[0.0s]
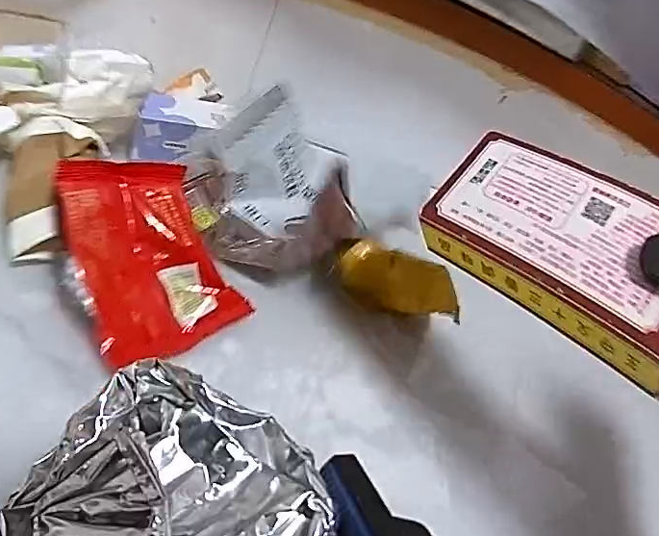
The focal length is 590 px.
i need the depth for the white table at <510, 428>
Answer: 34.7 cm.
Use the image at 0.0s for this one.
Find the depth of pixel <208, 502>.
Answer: 10.3 cm.
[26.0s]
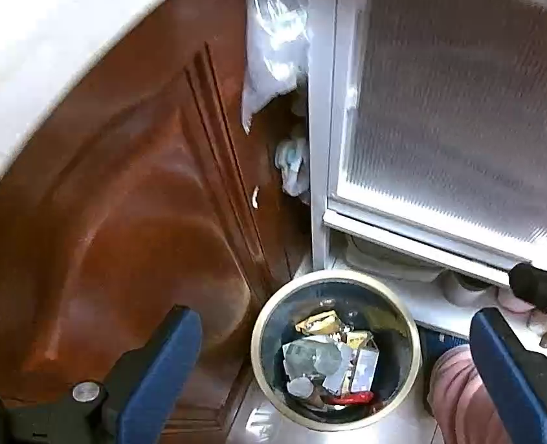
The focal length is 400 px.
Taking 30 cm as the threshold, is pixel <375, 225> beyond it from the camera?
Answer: Yes.
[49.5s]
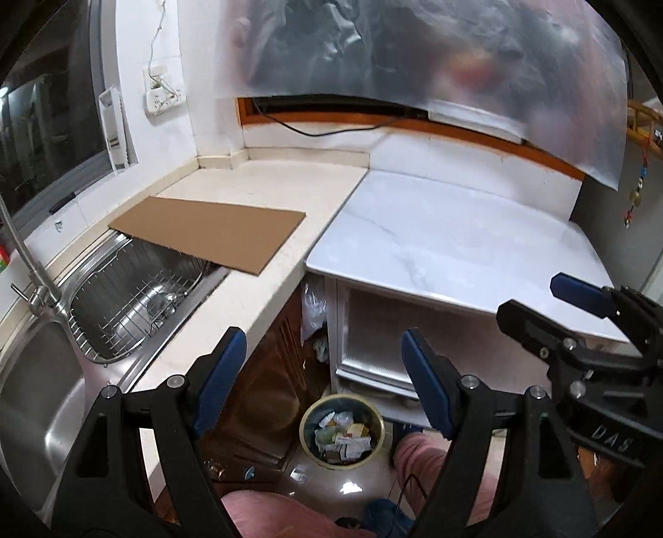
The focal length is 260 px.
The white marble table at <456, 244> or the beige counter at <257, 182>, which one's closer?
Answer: The white marble table.
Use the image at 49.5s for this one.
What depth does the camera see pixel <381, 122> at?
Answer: 59.8 cm.
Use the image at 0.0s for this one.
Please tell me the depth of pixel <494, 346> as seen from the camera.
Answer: 40.2 cm.
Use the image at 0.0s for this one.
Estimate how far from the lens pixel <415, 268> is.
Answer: 34.1 cm.
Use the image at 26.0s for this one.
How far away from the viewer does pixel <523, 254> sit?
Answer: 39.3 cm.
